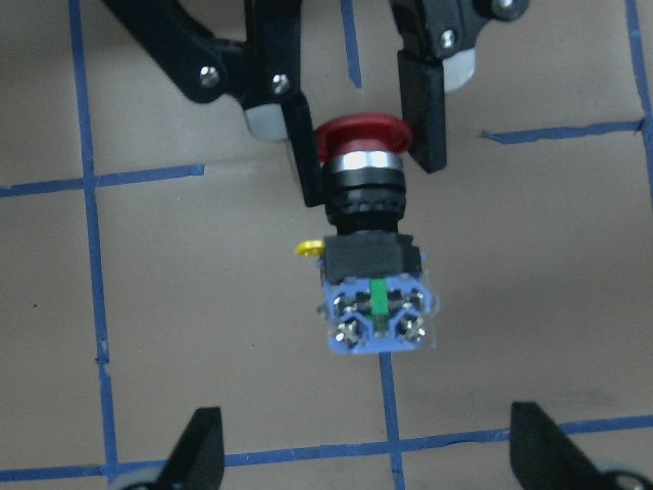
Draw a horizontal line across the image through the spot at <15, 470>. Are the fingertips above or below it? above
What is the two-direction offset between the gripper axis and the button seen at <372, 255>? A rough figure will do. 0.01 m right, 0.05 m up
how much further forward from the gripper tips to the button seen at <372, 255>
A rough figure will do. 0.03 m
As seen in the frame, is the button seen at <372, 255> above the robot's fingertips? yes
